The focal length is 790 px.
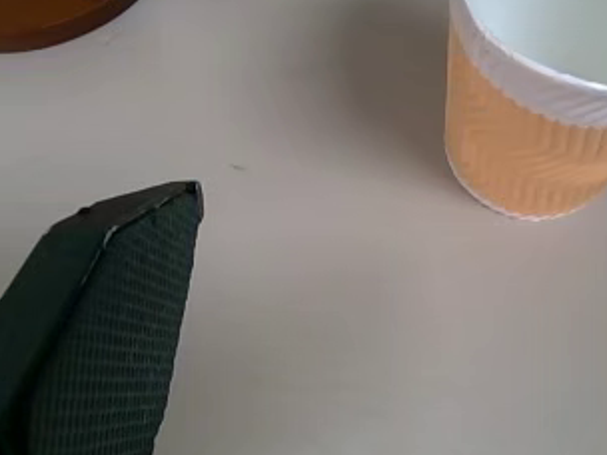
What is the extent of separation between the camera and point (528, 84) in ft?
0.554

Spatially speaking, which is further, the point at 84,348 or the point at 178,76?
the point at 178,76

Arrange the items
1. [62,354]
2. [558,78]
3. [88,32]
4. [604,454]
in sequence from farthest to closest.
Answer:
[88,32] > [604,454] > [558,78] > [62,354]

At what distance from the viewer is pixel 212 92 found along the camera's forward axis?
0.255m

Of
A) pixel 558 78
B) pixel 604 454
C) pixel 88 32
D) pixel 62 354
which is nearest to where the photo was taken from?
pixel 62 354

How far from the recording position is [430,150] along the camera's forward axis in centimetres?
24.4

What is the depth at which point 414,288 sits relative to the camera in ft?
0.752

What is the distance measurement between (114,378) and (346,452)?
145mm

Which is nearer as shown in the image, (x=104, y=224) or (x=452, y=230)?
(x=104, y=224)

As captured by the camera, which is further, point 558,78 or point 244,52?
point 244,52

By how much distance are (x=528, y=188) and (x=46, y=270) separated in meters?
0.166

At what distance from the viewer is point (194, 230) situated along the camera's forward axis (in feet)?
0.346

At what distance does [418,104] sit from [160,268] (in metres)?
0.172

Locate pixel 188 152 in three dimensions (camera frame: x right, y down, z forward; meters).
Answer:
(-0.035, -0.024, 0.247)

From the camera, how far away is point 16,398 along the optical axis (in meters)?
0.064

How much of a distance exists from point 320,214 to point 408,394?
0.191ft

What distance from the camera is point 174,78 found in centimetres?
25.8

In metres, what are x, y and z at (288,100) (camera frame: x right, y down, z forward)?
(-0.005, -0.041, 0.252)

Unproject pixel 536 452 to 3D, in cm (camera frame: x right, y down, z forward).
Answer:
(6.2, 6.0, 21.2)

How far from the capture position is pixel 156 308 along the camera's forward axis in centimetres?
9.2

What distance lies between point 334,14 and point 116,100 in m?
0.077

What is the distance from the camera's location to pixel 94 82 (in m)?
0.258

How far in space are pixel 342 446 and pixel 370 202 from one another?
2.77 inches
